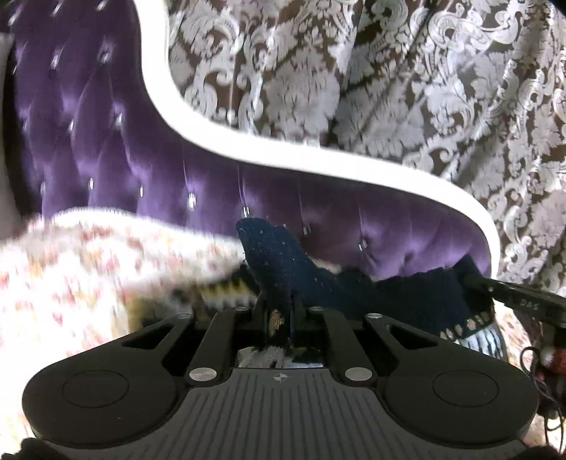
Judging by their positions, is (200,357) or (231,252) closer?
(200,357)

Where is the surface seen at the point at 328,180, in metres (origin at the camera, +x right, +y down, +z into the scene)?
(0.076, -0.087, 0.396)

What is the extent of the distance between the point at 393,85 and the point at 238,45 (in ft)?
0.82

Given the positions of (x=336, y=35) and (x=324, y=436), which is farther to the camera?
(x=336, y=35)

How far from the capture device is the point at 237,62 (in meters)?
0.35

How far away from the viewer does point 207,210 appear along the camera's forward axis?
403 millimetres

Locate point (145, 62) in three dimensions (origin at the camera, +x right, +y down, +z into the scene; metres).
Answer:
(-0.226, -0.293, 0.330)

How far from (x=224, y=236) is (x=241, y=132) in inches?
6.69

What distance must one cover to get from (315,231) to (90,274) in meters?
0.32

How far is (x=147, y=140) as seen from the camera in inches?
14.23

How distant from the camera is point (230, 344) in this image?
0.07m

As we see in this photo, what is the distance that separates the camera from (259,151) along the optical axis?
0.40 meters

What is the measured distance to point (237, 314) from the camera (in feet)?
0.31

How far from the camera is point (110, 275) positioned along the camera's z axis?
0.26 m

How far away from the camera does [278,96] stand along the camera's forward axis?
1.283 feet

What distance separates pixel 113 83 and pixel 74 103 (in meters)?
0.08

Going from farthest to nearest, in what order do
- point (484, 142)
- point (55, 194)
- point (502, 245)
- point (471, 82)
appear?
point (502, 245), point (484, 142), point (55, 194), point (471, 82)

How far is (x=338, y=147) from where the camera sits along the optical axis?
17.27 inches

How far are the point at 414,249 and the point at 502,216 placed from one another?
28.6cm

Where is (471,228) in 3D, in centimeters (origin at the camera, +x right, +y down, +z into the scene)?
(37.2, -1.7, 41.2)

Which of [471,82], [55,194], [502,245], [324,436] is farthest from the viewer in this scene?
[502,245]

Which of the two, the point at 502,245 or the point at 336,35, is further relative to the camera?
the point at 502,245

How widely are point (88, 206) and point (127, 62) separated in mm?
254
